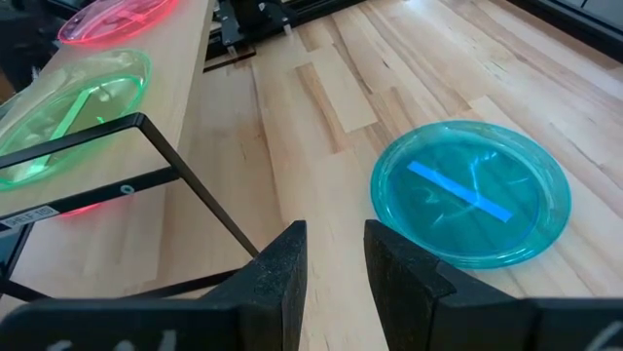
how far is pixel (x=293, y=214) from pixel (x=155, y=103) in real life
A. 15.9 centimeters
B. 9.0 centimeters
A
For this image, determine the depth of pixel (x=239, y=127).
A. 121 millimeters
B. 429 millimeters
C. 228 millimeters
B
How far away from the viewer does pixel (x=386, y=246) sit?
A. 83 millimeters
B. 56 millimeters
A
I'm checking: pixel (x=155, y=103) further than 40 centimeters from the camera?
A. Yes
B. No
B
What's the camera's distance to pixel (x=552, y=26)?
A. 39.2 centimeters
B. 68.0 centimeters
A
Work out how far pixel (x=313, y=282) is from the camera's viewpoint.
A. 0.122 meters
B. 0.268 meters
B
